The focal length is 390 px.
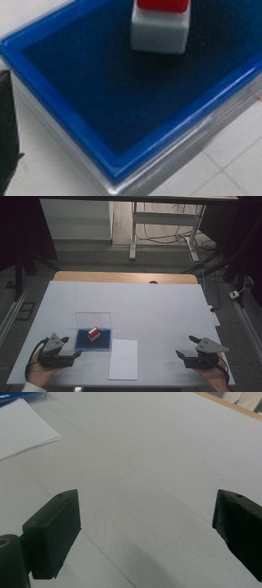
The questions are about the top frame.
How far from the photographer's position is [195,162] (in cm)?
15.4

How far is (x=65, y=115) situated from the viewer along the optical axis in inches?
5.82

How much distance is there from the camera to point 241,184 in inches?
5.86

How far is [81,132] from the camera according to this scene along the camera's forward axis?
14.3cm

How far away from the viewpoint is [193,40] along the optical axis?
17.3 cm

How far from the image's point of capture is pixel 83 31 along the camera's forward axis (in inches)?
6.89

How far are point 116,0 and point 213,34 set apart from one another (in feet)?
0.158

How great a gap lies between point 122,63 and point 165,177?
0.167ft

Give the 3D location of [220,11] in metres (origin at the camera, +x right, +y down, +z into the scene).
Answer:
(0.042, -0.040, 0.185)

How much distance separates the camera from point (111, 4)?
18.6cm

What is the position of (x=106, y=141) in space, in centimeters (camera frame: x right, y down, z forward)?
(-0.9, 1.6, 14.2)

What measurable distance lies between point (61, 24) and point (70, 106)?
1.77 inches

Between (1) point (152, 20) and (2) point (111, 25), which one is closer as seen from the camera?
(1) point (152, 20)

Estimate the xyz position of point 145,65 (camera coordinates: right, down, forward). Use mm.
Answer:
(6, -14, 164)

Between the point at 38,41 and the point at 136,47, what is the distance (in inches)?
1.68

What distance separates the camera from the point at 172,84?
0.521 ft

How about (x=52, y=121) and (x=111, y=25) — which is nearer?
(x=52, y=121)

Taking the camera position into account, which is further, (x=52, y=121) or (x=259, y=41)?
(x=259, y=41)

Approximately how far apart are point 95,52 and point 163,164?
0.185 feet

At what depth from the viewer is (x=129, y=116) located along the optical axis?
5.87 inches

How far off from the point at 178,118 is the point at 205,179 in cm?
2.6
